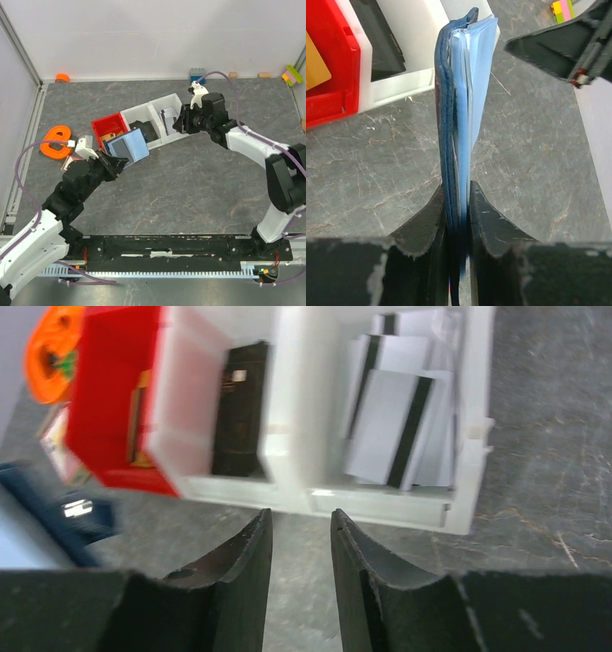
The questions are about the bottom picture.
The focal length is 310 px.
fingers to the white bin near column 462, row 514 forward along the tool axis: 2.1 centimetres
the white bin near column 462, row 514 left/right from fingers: 9.7 centimetres to the right
